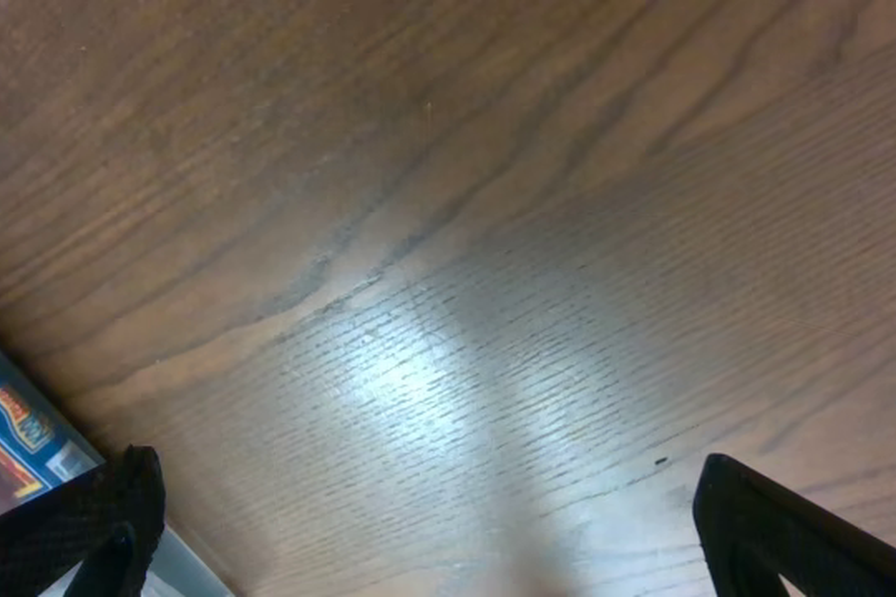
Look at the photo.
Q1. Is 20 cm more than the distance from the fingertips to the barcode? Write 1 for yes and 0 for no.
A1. 0

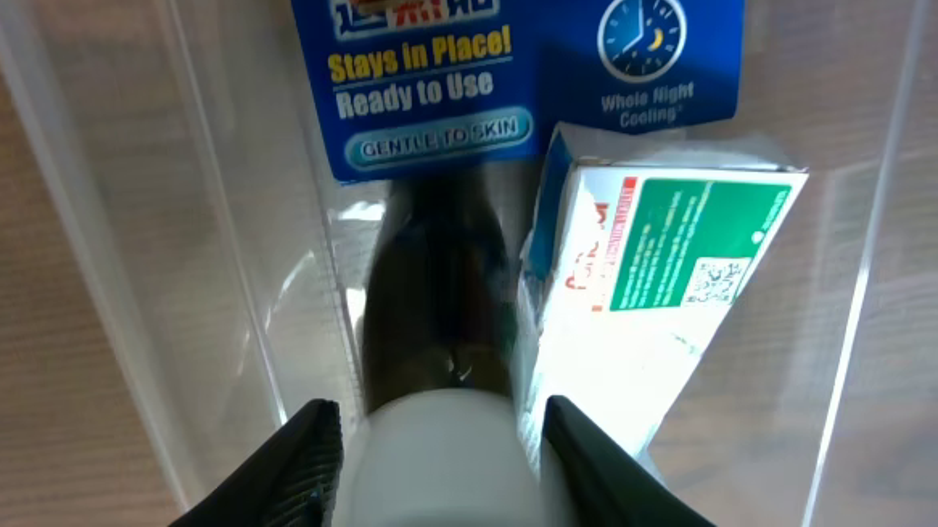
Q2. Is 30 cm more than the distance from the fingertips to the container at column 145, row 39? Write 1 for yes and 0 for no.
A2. 1

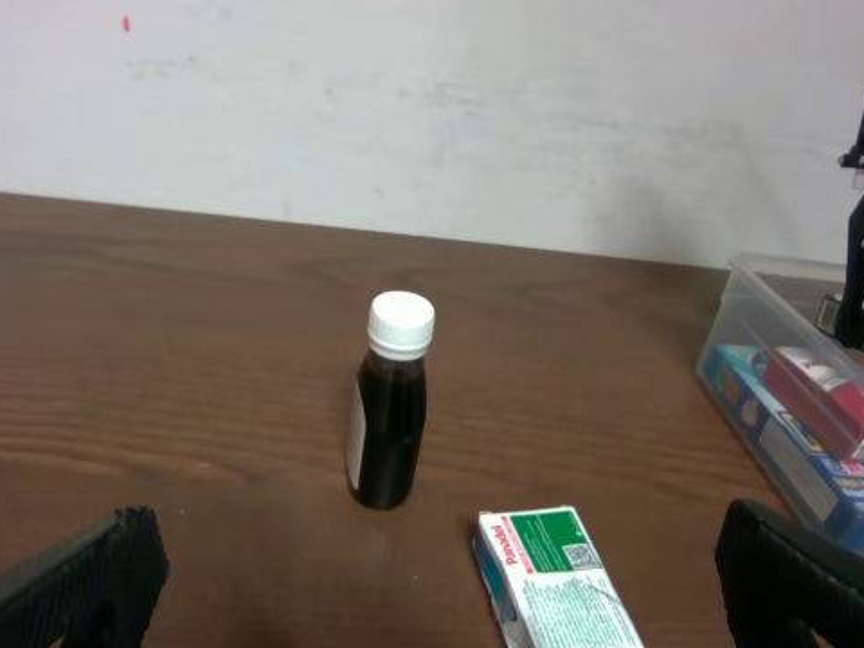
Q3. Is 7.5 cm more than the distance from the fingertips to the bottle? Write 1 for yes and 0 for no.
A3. 0

